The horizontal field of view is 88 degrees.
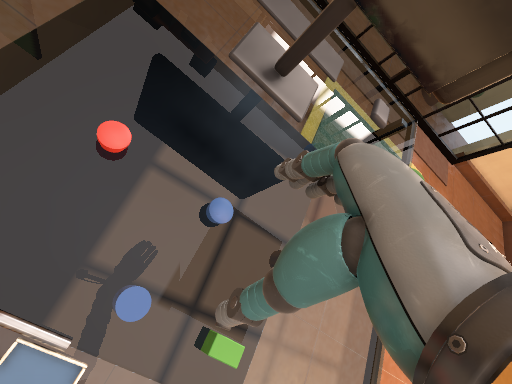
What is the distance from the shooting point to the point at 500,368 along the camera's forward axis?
0.159 ft

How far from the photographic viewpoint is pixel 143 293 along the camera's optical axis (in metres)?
0.394

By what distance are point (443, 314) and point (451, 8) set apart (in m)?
0.617

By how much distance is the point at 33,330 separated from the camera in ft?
1.136

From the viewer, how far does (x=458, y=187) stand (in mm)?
3009

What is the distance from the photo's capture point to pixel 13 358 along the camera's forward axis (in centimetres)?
33.8

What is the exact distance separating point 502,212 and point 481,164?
0.850 metres

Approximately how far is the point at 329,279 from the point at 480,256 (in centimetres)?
4.5

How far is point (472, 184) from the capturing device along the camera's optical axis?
10.519ft

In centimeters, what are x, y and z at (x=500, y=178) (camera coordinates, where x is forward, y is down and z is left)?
(308.3, -15.8, -285.9)

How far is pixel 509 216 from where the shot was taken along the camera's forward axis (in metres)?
3.361

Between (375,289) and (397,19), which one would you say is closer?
(375,289)

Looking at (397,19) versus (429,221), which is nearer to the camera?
(429,221)

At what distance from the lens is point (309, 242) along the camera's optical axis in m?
0.101

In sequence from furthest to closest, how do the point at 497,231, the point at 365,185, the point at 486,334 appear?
the point at 497,231 → the point at 365,185 → the point at 486,334

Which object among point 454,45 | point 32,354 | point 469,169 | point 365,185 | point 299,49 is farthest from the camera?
point 469,169

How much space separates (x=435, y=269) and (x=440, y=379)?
0.025m

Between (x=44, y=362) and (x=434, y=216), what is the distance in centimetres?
48.6

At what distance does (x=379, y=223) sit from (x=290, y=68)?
2.288 ft

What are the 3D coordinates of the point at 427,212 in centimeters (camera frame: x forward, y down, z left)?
(8.3, 0.6, -5.4)

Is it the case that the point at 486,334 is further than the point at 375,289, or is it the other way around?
the point at 375,289

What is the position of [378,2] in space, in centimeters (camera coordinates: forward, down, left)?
(50.2, -36.1, -23.3)

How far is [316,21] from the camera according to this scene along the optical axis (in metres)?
0.585
